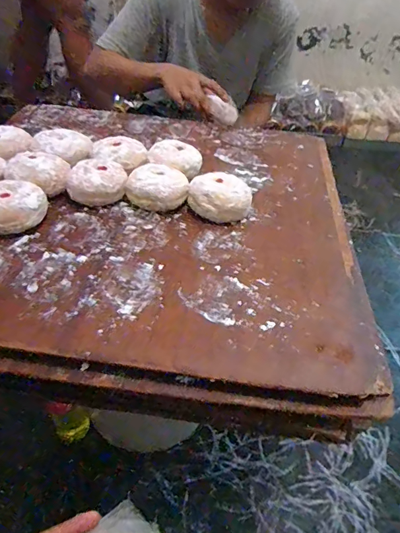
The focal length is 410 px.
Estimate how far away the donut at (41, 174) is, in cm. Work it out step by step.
Edges: (7, 161), (66, 186)
Physical size ≈ 8.9 cm
Size in the image = √((66 - 7)² + (186 - 161)²) = 64 px
Distance = focal length · physical size / size in the image = 410 · 8.9 / 64 = 57.0 cm
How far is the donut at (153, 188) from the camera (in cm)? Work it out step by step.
Edges: (125, 188), (188, 187)
Physical size ≈ 8.9 cm
Size in the image = √((188 - 125)² + (188 - 187)²) = 63 px
Distance = focal length · physical size / size in the image = 410 · 8.9 / 63 = 57.9 cm
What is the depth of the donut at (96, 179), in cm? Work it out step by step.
Edges: (67, 180), (127, 180)
Physical size ≈ 8.4 cm
Size in the image = 127 - 67 = 60 px
Distance = focal length · physical size / size in the image = 410 · 8.4 / 60 = 57.4 cm
